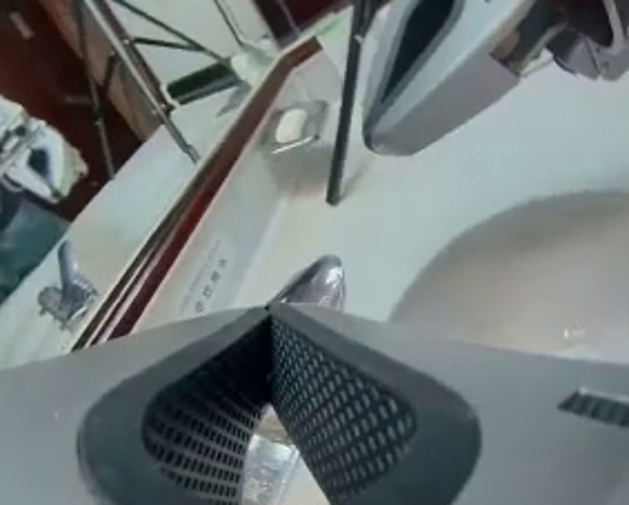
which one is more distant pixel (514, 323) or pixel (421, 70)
pixel (514, 323)
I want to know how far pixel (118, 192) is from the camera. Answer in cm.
roughly 73 cm
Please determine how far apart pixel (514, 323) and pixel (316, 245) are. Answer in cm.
roughly 21 cm
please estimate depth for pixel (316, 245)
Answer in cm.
roughly 39 cm
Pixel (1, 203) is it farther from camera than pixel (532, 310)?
yes
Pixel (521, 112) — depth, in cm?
roughly 37 cm
